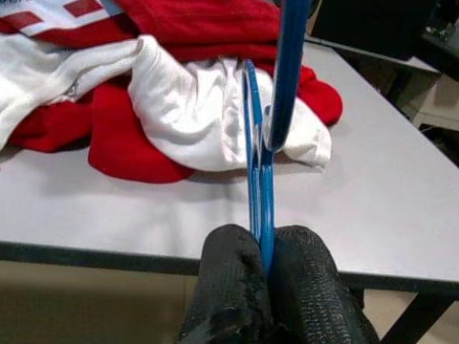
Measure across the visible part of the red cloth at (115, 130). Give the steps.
True size ≈ 7.1 cm
Edges: (93, 100), (152, 182)
Size in the image = √((152 − 93)² + (182 − 100)²) = 101 px
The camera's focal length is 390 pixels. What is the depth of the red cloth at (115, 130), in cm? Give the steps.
Distance = focal length × true size / size in the image = 390 × 7.1 / 101 = 27.4 cm
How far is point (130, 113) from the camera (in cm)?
27.7
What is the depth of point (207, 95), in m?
0.28
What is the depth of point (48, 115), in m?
0.28
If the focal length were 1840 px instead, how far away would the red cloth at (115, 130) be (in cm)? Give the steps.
Distance = focal length × true size / size in the image = 1840 × 7.1 / 101 = 129.3 cm
